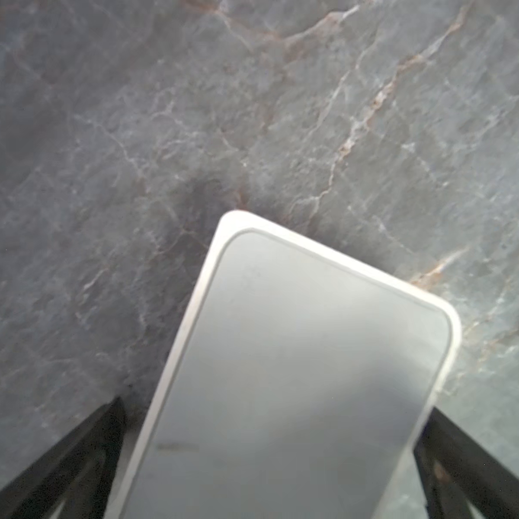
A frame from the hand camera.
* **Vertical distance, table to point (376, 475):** 2 centimeters
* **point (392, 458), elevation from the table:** 2 centimeters
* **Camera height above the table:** 9 centimeters
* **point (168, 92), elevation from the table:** 0 centimeters
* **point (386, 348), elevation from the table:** 2 centimeters
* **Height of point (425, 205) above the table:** 0 centimeters
